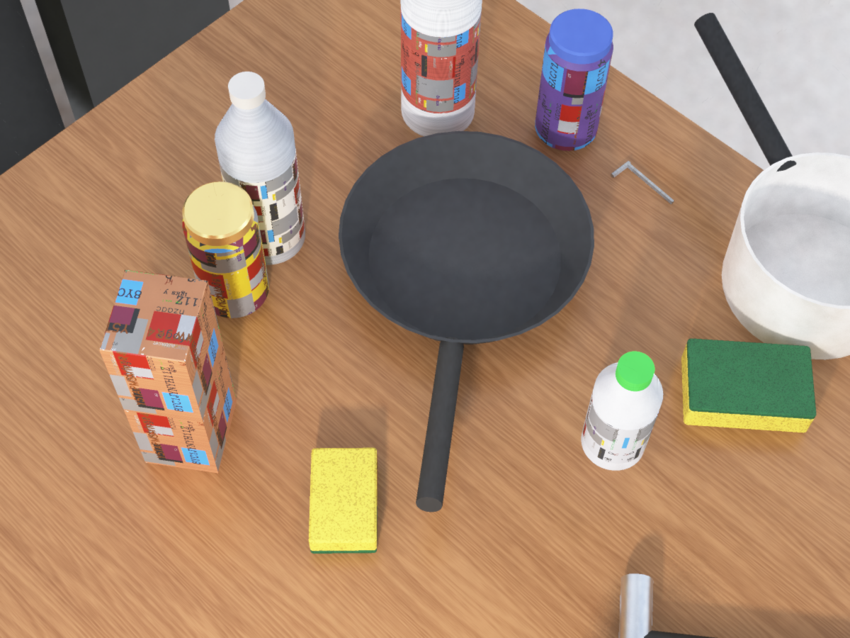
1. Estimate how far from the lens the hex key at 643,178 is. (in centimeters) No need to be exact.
132
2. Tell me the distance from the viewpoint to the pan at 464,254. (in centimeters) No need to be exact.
127
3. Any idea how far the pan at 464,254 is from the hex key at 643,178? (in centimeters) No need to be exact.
20
